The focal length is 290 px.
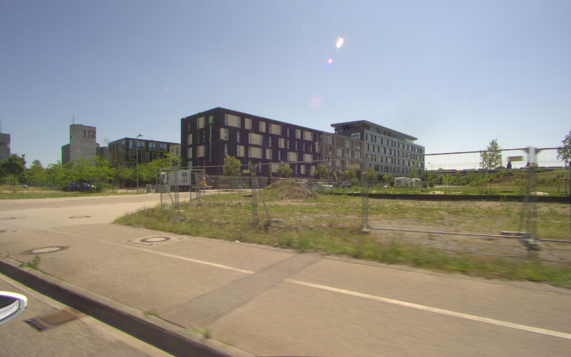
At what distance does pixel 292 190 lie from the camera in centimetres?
2649

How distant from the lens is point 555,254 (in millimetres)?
5571

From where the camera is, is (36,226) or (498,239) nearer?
(498,239)

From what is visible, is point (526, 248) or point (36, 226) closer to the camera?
point (526, 248)

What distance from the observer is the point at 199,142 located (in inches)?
2536

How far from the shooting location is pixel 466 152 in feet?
21.7

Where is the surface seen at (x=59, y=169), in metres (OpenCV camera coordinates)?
(-49.36, -3.12, 63.62)

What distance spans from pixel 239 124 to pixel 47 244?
59.0m

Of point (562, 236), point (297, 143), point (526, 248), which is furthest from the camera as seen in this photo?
point (297, 143)

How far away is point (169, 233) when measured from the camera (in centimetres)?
796

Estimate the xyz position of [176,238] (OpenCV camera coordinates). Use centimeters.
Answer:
(-267, 128, 712)

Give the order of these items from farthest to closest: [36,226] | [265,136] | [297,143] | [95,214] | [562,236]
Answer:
1. [297,143]
2. [265,136]
3. [95,214]
4. [36,226]
5. [562,236]

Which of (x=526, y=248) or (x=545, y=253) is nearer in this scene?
(x=545, y=253)

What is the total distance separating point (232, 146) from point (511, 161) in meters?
58.4

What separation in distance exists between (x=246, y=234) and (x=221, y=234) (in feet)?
2.47

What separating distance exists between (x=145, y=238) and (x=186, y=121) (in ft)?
218

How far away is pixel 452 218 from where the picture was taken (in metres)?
12.7

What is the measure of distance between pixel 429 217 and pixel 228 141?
52623mm

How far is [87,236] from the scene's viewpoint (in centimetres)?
744

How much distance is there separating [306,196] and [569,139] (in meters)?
23.2

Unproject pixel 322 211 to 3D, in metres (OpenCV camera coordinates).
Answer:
(1.96, 1.42, 15.49)

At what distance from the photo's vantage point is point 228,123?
61.3 metres

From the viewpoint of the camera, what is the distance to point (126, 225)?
30.1ft
